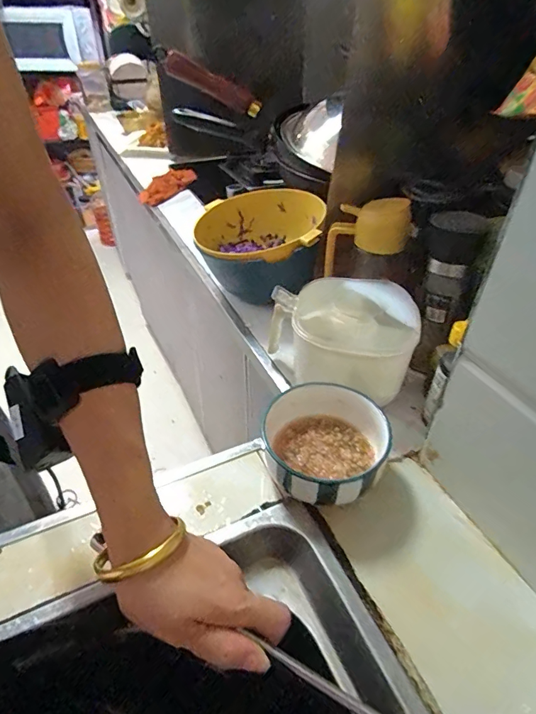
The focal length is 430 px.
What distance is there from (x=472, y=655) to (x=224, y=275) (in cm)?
54.7

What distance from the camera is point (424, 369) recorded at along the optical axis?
0.531 m

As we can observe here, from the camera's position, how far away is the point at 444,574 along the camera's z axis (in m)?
0.366

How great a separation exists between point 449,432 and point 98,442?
0.966 feet

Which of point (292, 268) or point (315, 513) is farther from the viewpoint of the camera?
point (292, 268)

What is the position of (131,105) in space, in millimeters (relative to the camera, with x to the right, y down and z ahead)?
(-517, -953, 1643)

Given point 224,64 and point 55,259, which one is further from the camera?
point 224,64

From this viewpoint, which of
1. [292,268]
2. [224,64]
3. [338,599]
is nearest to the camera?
[338,599]

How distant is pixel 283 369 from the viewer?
21.93 inches

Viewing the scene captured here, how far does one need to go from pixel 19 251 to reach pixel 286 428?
29.5 cm

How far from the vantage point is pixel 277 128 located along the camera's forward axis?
2.338ft

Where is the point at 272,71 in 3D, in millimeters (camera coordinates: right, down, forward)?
(11, -741, 1125)

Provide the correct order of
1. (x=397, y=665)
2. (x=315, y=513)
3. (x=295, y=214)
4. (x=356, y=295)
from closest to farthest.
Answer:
(x=397, y=665), (x=315, y=513), (x=356, y=295), (x=295, y=214)

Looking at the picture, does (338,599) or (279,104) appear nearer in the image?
(338,599)

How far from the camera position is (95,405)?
28.0 centimetres

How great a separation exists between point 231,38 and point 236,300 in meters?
0.964

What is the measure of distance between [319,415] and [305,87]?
35.62 inches

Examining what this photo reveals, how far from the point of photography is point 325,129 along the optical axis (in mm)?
765

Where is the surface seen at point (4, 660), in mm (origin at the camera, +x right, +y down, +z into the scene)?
(-223, 257, 366)

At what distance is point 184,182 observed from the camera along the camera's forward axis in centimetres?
106.5

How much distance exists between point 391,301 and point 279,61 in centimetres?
90.7

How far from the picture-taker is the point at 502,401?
1.088 feet

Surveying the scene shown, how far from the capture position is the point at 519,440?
32.7cm
